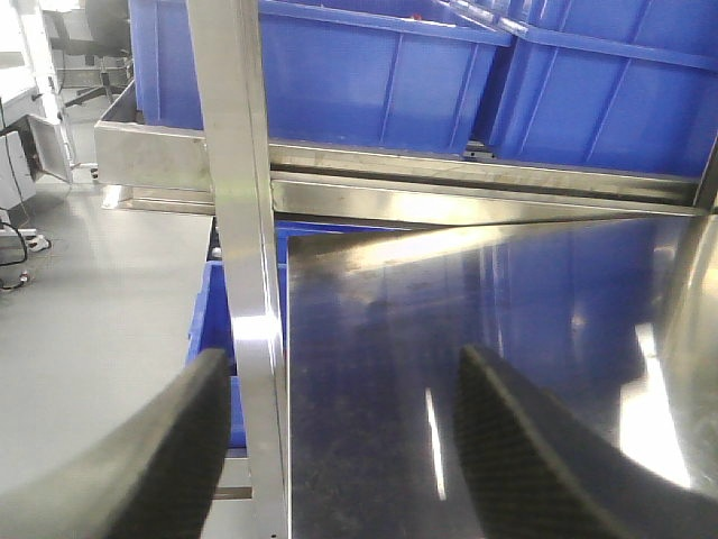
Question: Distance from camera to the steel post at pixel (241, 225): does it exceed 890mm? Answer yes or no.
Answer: no

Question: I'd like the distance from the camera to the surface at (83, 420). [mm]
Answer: 1467mm

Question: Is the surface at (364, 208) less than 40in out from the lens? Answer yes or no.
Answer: yes

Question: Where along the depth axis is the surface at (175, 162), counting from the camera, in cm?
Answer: 64.5cm

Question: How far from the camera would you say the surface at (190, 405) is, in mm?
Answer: 90mm

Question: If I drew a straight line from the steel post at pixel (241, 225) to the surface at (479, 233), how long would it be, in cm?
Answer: 28.5cm

